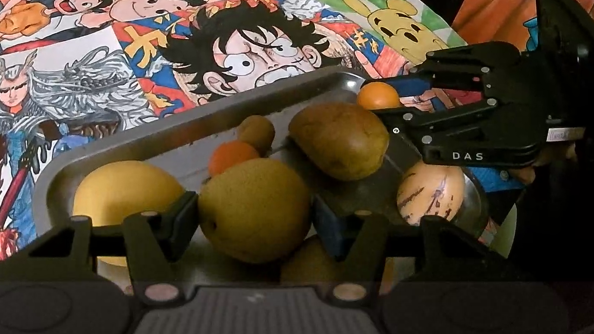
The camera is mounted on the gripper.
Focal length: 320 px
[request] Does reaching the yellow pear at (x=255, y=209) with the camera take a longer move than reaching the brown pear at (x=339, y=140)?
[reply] no
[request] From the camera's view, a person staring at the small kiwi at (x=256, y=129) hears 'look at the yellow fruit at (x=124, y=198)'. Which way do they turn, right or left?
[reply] left
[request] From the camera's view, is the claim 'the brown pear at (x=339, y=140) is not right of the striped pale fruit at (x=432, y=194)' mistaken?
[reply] no
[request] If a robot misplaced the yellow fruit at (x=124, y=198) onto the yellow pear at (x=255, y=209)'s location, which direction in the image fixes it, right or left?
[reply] left
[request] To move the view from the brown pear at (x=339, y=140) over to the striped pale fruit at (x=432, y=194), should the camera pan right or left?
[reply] right
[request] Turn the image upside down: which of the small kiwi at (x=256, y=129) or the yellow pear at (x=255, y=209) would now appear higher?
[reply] the yellow pear
